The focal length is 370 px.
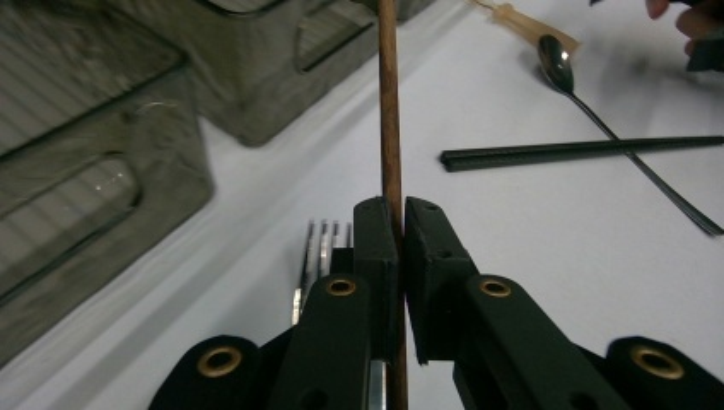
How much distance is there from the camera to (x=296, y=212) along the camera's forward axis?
188mm

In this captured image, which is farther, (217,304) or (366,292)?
(217,304)

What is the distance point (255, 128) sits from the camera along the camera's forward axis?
0.195 m

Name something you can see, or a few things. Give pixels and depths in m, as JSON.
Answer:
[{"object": "fork", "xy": [320, 248], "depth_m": 0.179}]

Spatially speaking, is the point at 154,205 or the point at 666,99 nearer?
the point at 154,205

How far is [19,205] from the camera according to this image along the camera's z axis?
0.101m

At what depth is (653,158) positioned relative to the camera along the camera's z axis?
25.8 cm

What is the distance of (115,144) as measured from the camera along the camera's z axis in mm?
115

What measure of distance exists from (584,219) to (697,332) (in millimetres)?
75

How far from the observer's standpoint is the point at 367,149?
21.9 cm

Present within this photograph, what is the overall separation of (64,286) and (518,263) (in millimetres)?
198

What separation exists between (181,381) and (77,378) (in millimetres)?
119

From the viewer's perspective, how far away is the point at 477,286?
70 millimetres

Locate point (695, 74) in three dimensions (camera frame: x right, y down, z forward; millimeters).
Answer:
(302, -119, 333)

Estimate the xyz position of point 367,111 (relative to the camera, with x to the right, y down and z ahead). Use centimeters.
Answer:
(0.4, -6.0, 23.7)

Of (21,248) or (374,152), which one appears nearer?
(21,248)

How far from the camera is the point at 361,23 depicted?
0.753ft

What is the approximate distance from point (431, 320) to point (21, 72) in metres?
0.261
